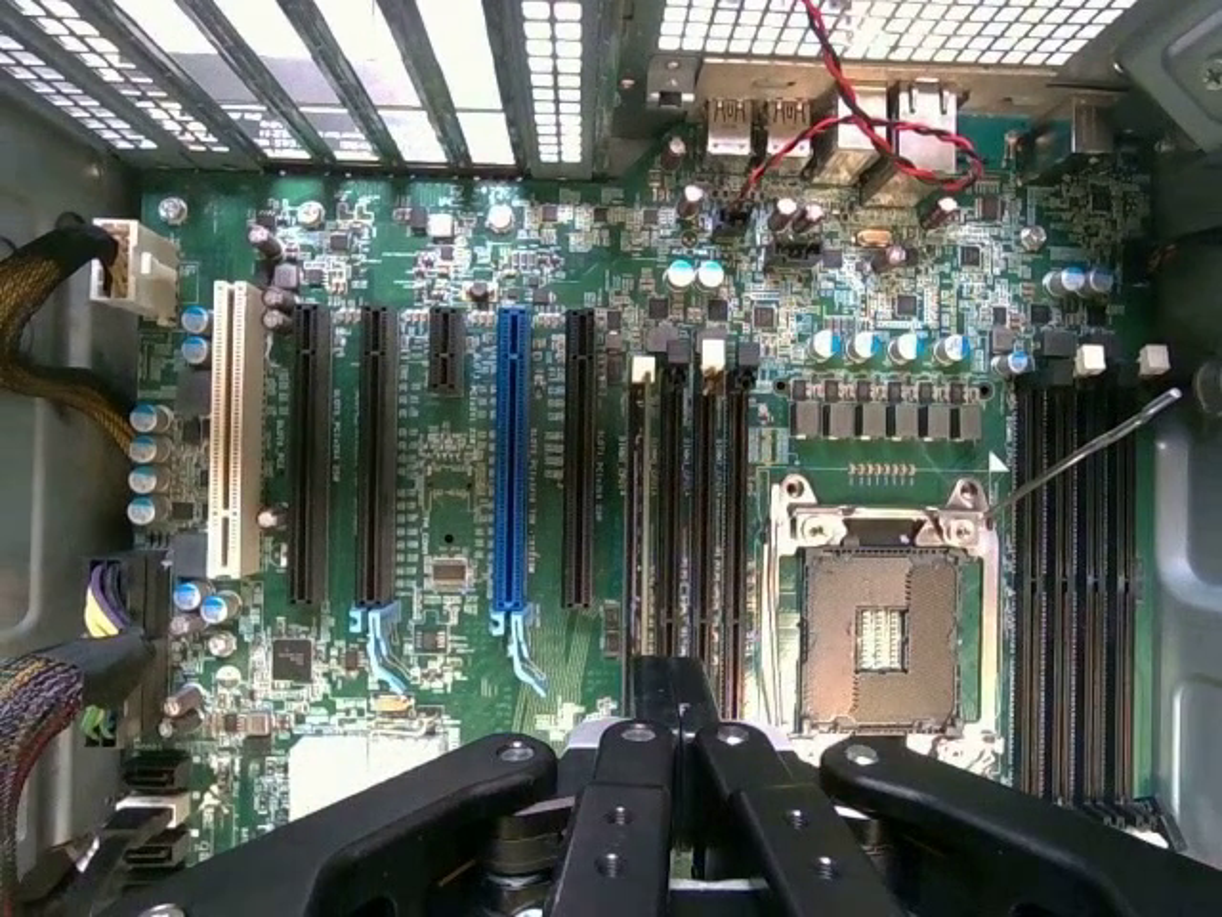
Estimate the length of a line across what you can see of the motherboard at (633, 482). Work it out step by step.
Physical size: about 31.8 cm
Edges: (130, 515), (1148, 450)
Apparent size = sqrt((1148 - 130)^2 + (515 - 450)^2) = 1020 px
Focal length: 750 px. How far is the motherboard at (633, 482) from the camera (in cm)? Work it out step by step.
Depth = focal length * physical size / apparent size = 750 * 31.8 / 1020 = 23.4 cm
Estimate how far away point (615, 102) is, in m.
0.21
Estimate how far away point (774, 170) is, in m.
0.23
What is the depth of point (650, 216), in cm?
23.6
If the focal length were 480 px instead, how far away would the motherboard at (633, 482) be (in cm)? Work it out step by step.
Depth = focal length * physical size / apparent size = 480 * 31.8 / 1020 = 15.0 cm
